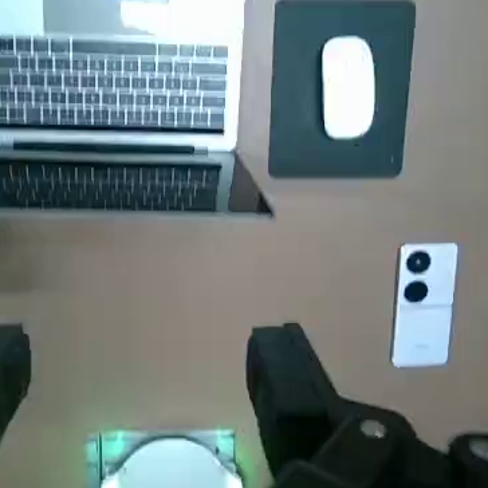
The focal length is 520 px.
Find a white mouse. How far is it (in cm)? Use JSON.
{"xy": [346, 59], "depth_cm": 57.6}
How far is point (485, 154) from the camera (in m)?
0.628
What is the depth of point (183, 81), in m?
0.589
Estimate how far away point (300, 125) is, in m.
0.610
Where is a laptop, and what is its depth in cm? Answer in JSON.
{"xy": [105, 54], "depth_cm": 57.9}
